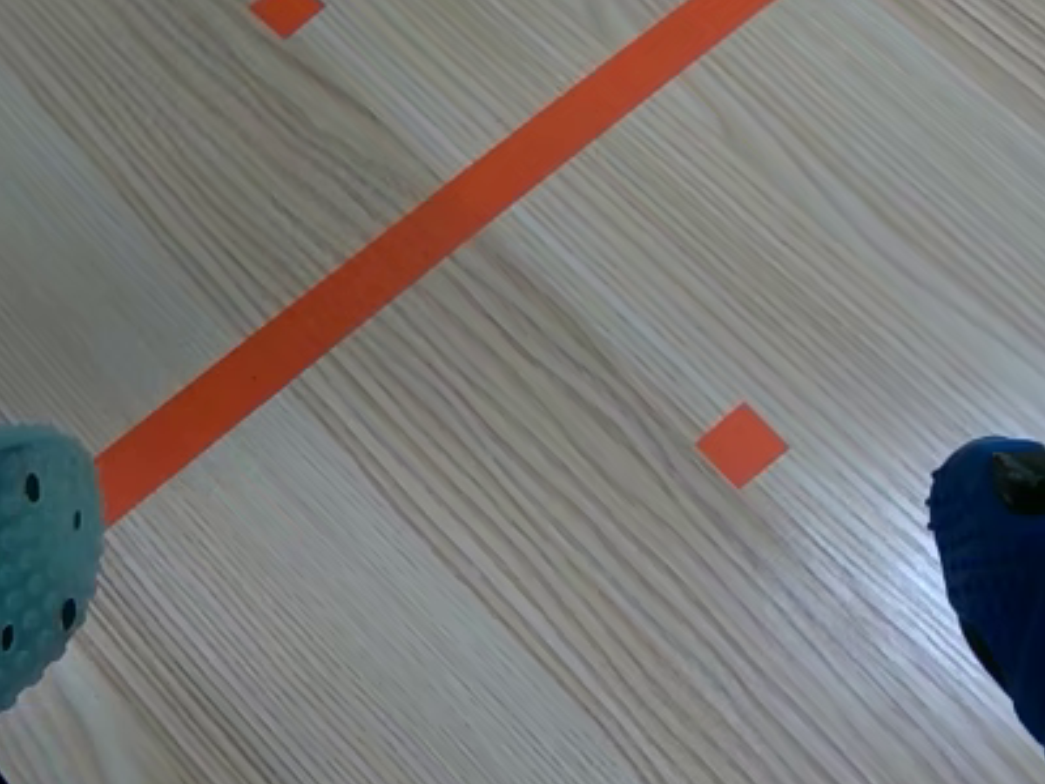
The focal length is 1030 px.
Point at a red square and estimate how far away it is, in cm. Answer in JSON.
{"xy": [738, 445], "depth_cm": 29.9}
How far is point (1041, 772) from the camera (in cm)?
27.0
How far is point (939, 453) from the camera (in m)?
0.30
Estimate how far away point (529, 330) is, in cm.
31.0
